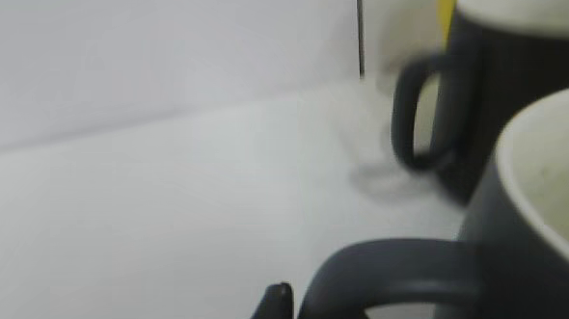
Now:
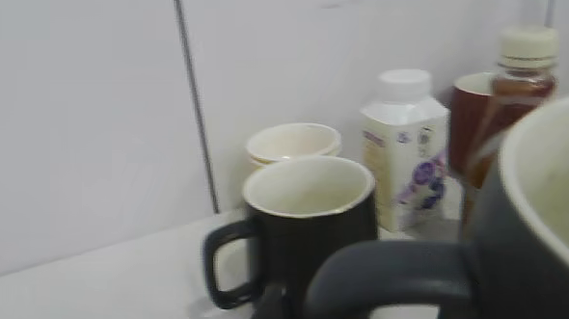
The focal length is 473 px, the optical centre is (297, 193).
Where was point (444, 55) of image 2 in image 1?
out of view
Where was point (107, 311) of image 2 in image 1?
[250, 174]
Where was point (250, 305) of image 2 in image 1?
[432, 176]
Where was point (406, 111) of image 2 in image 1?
out of view
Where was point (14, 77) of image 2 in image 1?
out of view
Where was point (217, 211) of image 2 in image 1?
[362, 74]
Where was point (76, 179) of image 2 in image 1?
[205, 16]
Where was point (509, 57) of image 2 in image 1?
out of view
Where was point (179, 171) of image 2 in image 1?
[325, 14]
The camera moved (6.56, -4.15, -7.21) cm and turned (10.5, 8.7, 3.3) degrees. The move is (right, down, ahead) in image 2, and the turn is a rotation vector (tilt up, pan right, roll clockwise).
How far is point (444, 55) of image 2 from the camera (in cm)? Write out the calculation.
Match in image 1: out of view, so can't triangulate
Depth ≈ 48.4 cm
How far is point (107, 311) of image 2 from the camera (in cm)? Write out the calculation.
Match in image 1: (250, 174)
Lens distortion: small
With the camera's turn undone = (250, 174) rotated by (-10.5, -8.7, -3.3) degrees = (176, 267)
Disparity in x = 176 − 107 = 69 px
Pixels from centre = 176 − 297 = -121 px
Depth = (focal length × move right − pixels from centre × move ahead) ÷ disparity = (473 × 6.56 − (-121) × (-7.21)) ÷ 69 = (3102.88 − 872.41) ÷ 69 = 2230.47 ÷ 69 = 32.3 cm
